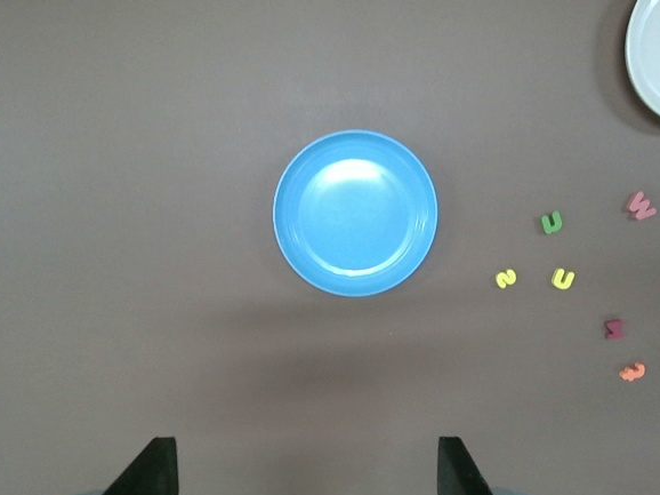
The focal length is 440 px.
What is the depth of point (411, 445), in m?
0.612
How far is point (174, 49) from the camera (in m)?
0.517
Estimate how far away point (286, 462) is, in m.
0.616
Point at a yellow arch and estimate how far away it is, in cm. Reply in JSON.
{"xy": [562, 277], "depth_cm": 56.8}
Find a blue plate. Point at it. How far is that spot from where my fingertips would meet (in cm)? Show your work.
Where the fingertips would meet: pixel (309, 446), depth ≈ 16.4 cm
Blue plate: pixel (356, 214), depth ≈ 54.9 cm
Forward = object depth − fingertip depth = 54.9 − 16.4 = 38.5 cm
Right of the fingertips ≈ 3.5 cm
Down from the fingertips ≈ -14.3 cm
Straight-line distance = √(forward² + right² + down²) = √(38.5² + 3.5² + (-14.3)²) = 41.2 cm
